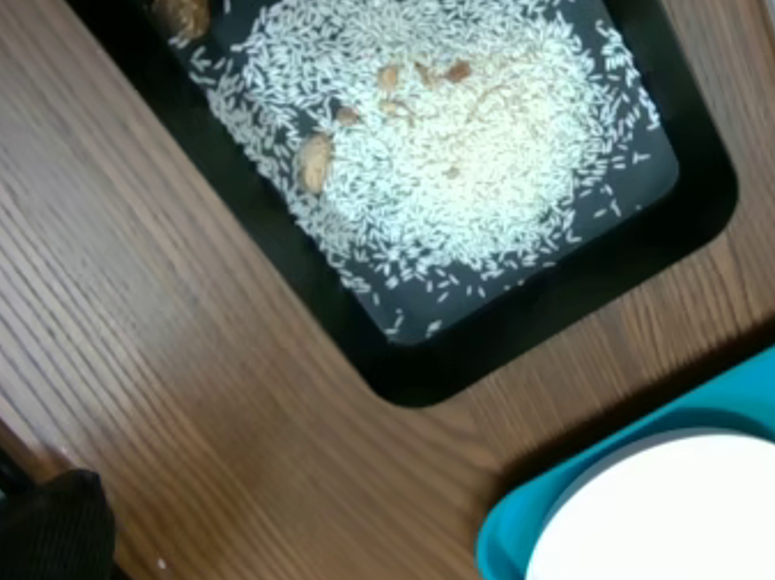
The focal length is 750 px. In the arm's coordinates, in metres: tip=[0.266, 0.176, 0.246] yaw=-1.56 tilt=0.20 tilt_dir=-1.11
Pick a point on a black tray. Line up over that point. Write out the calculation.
Black tray: at (415, 374)
Where the gripper would land: (369, 120)
Error right in the image ≈ 0.017 m
Error up in the image ≈ -0.126 m
Image right, in the arm's axes = (cos(yaw), sin(yaw)) = (cos(-1.56), sin(-1.56)) = (0.011, -1.000)
Image up, in the arm's axes = (-sin(yaw), cos(yaw)) = (1.000, 0.011)
Move = error right · image right + error up · image up = 0.017 · (0.011, -1.000) + (-0.126) · (1.000, 0.011) = (-0.126, -0.018) m
Target = tip + move = (0.266, 0.176) + (-0.126, -0.018) = (0.140, 0.158) m
Distance to move = √((-0.126)² + (-0.018)²) = 0.127 m
Lined up to begin with (within 0.02 m)? 0.127 ≥ 0.02, so no
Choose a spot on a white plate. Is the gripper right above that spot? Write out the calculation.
White plate: at (670, 578)
Where the gripper would land: (369, 120)
Error right in the image ≈ 0.172 m
Error up in the image ≈ -0.287 m
Image right, in the arm's axes = (cos(yaw), sin(yaw)) = (cos(-1.56), sin(-1.56)) = (0.011, -1.000)
Image up, in the arm's axes = (-sin(yaw), cos(yaw)) = (1.000, 0.011)
Move = error right · image right + error up · image up = 0.172 · (0.011, -1.000) + (-0.287) · (1.000, 0.011) = (-0.285, -0.175) m
Target = tip + move = (0.266, 0.176) + (-0.285, -0.175) = (-0.019, 0.001) m
Distance to move = √((-0.285)² + (-0.175)²) = 0.334 m
Lined up (within 0.02 m)? 0.334 ≥ 0.02, so no
